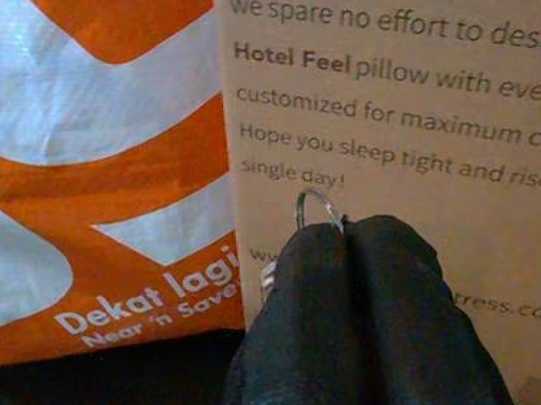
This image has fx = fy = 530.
> So how far away from us is the spot at pixel (x=234, y=162) in this picture (inches)? Leave out the unit.
7.4
> How much deeper does the spot at pixel (x=35, y=352) sit in the image than the spot at pixel (x=497, y=62) (inches)? Leave out the unit.
6.1
> the spot at pixel (x=537, y=131) further from lens than the spot at pixel (x=26, y=195)
Yes or no?
No
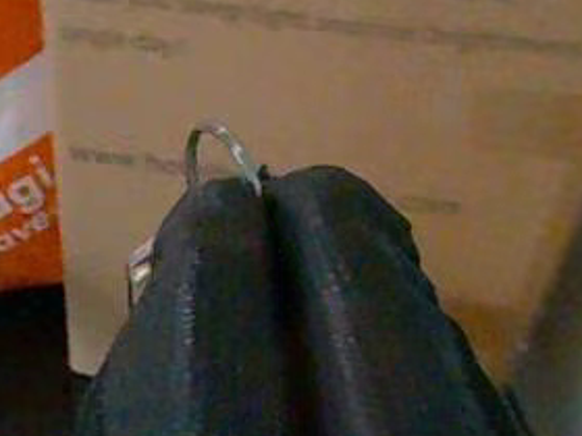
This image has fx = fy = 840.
> So how far away from us is the spot at pixel (x=7, y=160) in this picture (inches)? Leave out the unit.
11.5
> How much deeper does the spot at pixel (x=539, y=119) sit in the image than the spot at pixel (x=256, y=324) (inches)? Leave out the unit.
6.7
> the spot at pixel (x=375, y=225) further from lens than the spot at pixel (x=136, y=192)
Yes or no?
No
